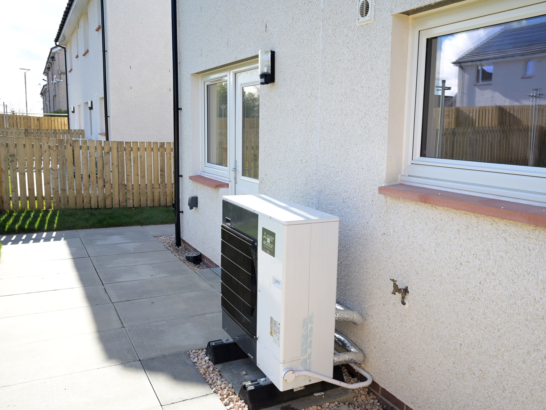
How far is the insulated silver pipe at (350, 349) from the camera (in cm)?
337.9
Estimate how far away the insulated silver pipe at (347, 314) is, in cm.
330.1
